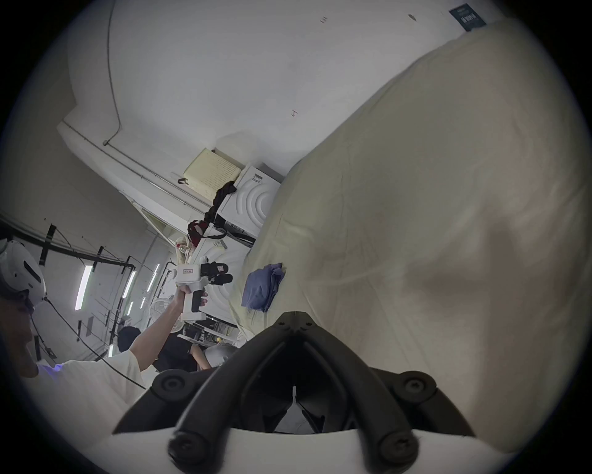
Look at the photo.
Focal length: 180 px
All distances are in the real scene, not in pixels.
(1) Length of the straight line joining the spot at [234, 136] and the spot at [287, 105]?
Solution: 0.613 m
(2) At what distance from the camera does the spot at [282, 367] appear?
Solution: 0.077 m
(3) Which is the more distant of the spot at [399, 231] and the spot at [178, 246]?
Solution: the spot at [178, 246]
(4) need distance the spot at [435, 316] to the spot at [229, 264]
Solution: 1.185 m
(5) Please tell me whether the spot at [435, 316] or the spot at [287, 105] is farther from the camera.
Solution: the spot at [287, 105]
